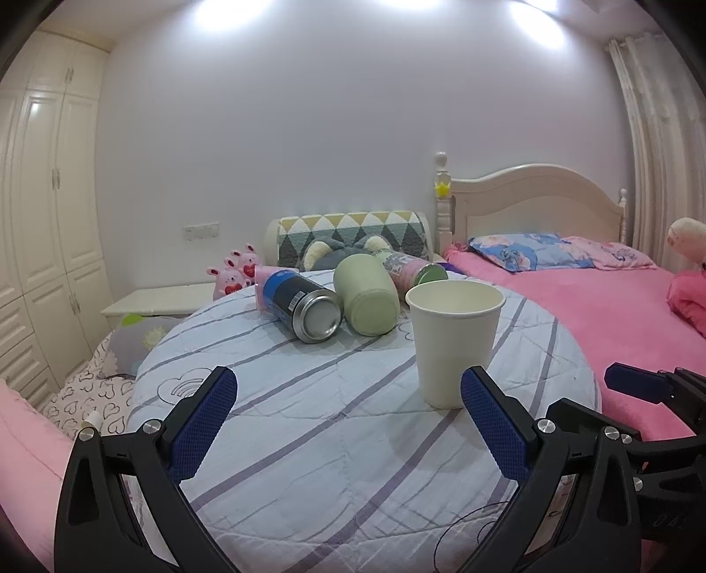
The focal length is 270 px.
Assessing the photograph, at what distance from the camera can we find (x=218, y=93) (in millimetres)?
1063

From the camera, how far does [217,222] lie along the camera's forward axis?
1.31 m

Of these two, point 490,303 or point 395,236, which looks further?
point 395,236

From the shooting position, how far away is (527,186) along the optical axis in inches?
47.23

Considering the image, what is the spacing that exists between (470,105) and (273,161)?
1084 millimetres

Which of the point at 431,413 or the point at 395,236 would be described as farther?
the point at 395,236

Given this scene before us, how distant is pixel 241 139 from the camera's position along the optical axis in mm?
1163

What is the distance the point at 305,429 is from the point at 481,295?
6.48 inches

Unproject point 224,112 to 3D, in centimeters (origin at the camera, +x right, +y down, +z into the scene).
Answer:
(-64.4, -93.4, 110.6)

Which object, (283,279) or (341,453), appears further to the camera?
(283,279)

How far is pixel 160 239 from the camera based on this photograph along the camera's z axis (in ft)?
4.36

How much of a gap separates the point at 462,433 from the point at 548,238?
4.973ft

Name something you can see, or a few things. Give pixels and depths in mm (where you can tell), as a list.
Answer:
- pink-and-green bottle (411, 269): 354 mm
- wardrobe (40, 247)
- white paper cup (455, 340): 161 mm
- striped cloth (309, 441): 164 mm
- pale green cup (366, 295): 293 mm
- blue can (305, 306): 282 mm

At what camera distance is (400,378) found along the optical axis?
0.23m

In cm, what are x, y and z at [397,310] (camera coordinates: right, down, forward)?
(5.7, 2.4, 30.3)

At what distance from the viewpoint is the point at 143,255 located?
4.450 feet

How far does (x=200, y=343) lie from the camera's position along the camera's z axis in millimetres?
299

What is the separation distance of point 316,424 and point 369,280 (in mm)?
178
